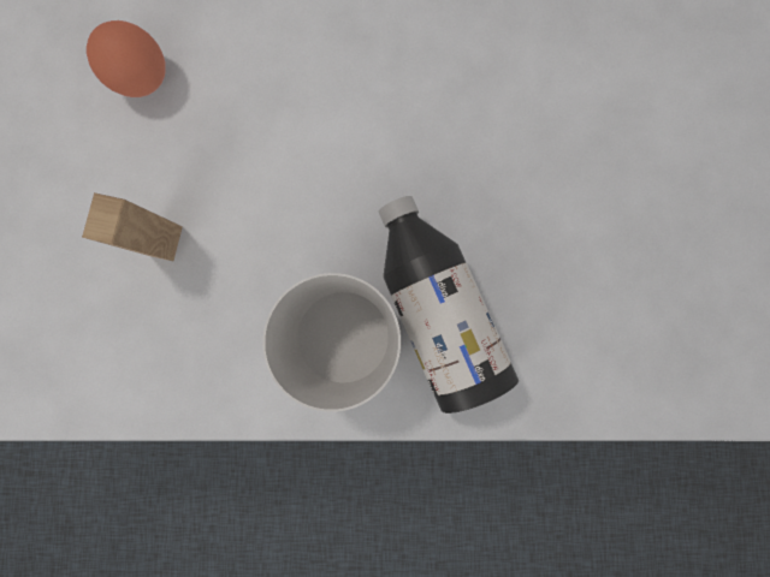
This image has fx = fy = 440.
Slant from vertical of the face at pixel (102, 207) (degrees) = 90
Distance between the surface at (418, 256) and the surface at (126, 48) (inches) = 11
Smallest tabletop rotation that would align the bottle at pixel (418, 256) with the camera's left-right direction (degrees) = 67
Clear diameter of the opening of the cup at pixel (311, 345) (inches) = 3
